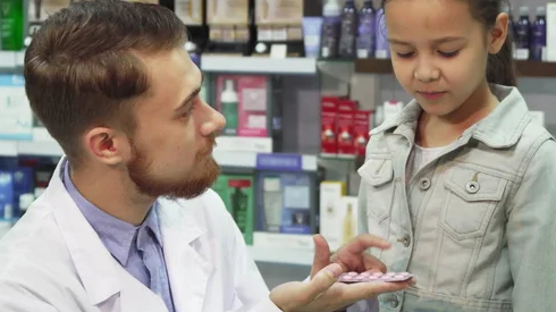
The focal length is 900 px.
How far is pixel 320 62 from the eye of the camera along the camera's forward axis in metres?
3.39

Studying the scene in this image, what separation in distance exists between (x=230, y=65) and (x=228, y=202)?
1.79 ft

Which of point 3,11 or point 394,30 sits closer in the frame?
point 394,30

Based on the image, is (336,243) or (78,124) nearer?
(78,124)

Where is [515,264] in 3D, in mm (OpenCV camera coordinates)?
(419, 192, 1603)

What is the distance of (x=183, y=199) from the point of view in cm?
178

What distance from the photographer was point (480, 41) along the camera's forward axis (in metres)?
1.65

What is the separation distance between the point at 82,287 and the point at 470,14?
2.80 feet

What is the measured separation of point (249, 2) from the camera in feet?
11.2

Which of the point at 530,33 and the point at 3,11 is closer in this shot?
the point at 530,33

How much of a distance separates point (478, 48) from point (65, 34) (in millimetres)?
747

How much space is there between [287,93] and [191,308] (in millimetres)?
2096

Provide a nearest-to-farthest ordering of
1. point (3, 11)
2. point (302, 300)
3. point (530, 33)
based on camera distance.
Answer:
1. point (302, 300)
2. point (530, 33)
3. point (3, 11)

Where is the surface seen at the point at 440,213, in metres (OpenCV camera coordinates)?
(0.30, 0.11, 1.68)

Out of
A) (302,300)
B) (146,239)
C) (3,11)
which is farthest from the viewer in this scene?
(3,11)

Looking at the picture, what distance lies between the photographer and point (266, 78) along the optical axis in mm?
3450

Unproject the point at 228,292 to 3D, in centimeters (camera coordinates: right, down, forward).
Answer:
(-11, 29, 192)

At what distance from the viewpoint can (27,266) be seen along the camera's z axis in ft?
5.13

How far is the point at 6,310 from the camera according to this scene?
1.52 metres

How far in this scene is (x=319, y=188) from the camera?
352cm

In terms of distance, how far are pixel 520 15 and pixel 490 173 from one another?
5.48 feet

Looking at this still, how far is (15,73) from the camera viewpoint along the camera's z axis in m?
4.03

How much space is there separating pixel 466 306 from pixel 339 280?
0.82 ft
